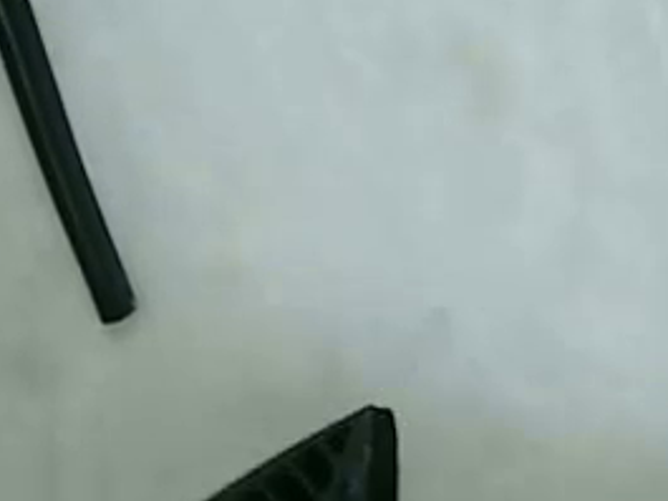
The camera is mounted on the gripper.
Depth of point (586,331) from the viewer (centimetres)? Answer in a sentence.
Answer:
The depth is 12.2 cm.
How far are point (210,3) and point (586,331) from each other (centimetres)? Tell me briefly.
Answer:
Close to 5.4 cm.
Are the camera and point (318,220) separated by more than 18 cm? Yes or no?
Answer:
no
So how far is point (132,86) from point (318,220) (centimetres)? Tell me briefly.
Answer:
Around 2.5 cm, point to point.
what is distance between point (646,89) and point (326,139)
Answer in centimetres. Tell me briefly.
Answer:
Somewhere around 3.4 cm.
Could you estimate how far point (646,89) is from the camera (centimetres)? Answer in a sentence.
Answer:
The camera is 11.7 cm from point (646,89).
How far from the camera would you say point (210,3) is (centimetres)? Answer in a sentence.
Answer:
It's about 12.5 cm away.
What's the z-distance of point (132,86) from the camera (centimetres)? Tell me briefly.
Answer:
Looks like 12.8 cm.
